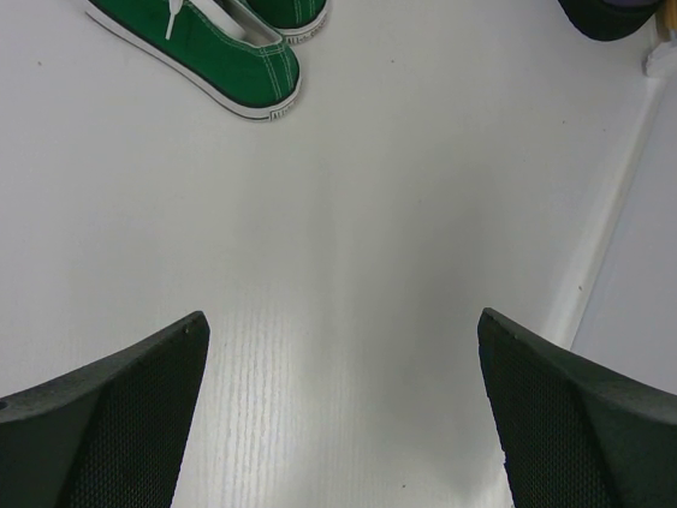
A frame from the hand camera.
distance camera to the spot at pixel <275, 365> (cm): 34
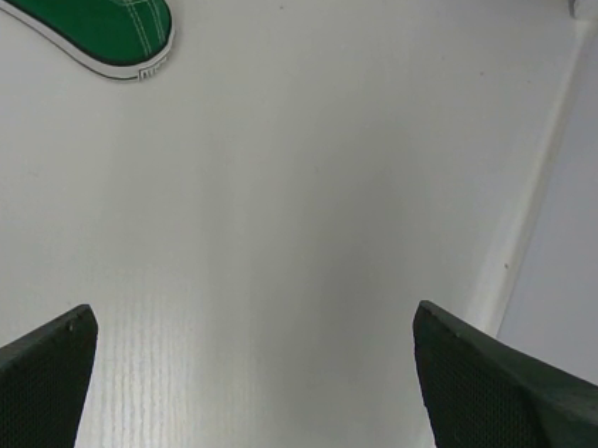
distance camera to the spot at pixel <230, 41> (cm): 38
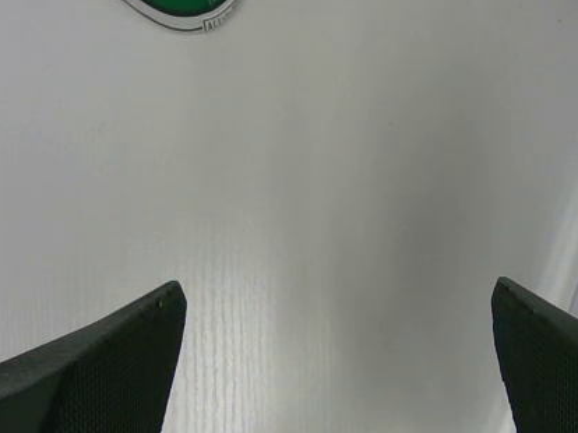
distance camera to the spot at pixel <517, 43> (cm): 36
